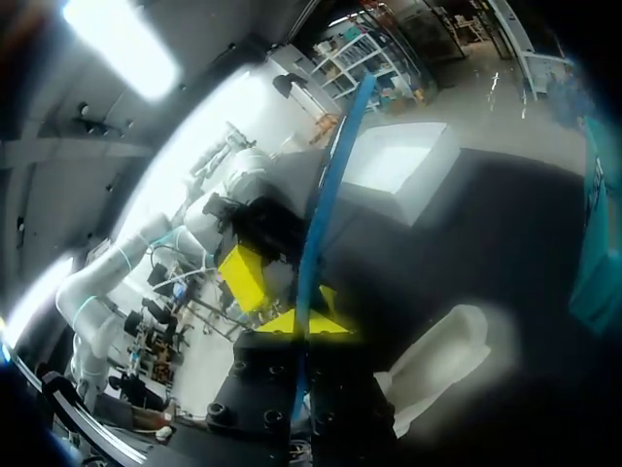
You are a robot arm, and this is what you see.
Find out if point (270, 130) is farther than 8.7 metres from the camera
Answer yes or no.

No

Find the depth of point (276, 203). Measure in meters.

0.21 metres

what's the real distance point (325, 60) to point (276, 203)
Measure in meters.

4.52 metres

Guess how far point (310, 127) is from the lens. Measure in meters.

4.38 metres

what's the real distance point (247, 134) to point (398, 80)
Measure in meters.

3.19 metres

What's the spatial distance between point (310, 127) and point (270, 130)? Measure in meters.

0.96 metres

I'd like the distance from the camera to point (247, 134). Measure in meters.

3.93 metres

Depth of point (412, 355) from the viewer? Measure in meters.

0.19 metres

